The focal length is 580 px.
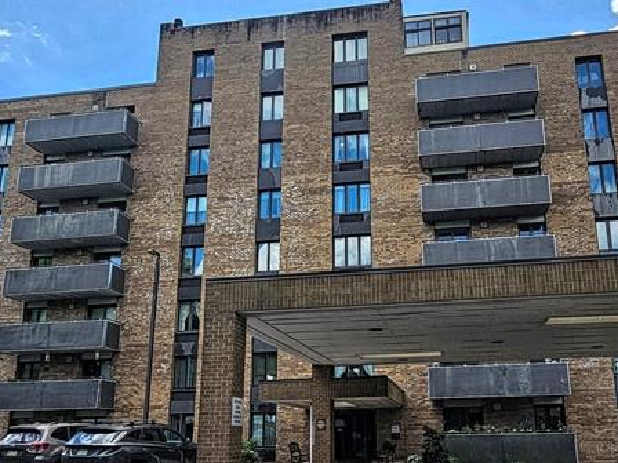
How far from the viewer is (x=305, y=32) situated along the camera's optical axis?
105 ft

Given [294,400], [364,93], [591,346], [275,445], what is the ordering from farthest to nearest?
[364,93], [275,445], [294,400], [591,346]

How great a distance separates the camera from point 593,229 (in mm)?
23782

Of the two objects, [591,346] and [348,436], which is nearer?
[591,346]

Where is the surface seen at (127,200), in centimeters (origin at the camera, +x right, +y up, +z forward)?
(-917, 145, 3125)

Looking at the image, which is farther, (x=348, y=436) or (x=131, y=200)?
(x=131, y=200)

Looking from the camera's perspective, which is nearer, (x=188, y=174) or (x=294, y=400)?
(x=294, y=400)

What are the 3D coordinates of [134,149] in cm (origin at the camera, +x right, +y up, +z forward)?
(-902, 417, 3227)

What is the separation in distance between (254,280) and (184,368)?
1765cm

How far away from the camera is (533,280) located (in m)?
10.1

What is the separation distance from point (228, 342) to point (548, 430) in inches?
612

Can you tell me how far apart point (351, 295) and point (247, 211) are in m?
18.5

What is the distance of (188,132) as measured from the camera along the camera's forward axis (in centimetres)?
3181

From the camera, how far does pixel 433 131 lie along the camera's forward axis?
2640cm

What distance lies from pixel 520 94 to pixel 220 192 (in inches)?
592

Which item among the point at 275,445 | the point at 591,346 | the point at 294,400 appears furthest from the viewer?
the point at 275,445

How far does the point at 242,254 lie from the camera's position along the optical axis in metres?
28.1

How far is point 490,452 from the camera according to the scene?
2064 centimetres

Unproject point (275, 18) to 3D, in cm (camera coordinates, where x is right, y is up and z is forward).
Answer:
(-162, 1135, 3293)

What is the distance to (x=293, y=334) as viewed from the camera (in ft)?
46.8

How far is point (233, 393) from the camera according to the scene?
1094 cm

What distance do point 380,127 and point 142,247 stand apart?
13126 millimetres

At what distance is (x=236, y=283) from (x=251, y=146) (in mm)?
19460
